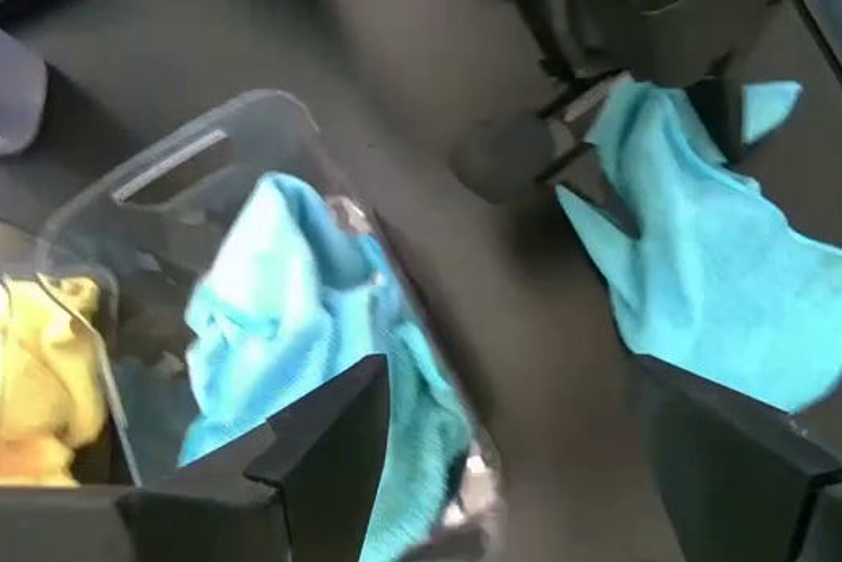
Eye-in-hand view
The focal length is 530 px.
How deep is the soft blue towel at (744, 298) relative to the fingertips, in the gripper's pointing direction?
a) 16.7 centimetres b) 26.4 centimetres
a)
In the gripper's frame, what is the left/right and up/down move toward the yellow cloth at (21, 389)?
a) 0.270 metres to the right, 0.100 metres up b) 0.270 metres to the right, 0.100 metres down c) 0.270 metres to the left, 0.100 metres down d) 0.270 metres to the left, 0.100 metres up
c)
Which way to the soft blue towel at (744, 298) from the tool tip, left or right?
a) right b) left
a)
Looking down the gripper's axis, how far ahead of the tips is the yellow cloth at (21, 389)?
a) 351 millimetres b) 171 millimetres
b)
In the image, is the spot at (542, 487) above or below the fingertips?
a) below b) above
a)
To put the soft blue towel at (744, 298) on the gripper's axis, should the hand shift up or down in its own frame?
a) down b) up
a)
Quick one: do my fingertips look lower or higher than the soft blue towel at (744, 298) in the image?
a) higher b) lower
b)
